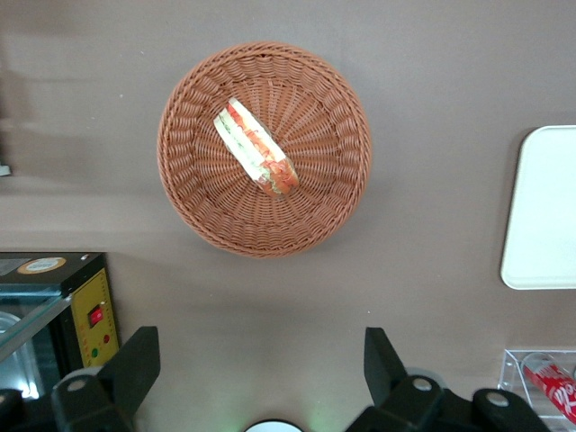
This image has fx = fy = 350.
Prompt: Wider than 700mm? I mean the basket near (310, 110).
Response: Nope.

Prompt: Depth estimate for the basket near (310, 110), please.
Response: 19.8in.

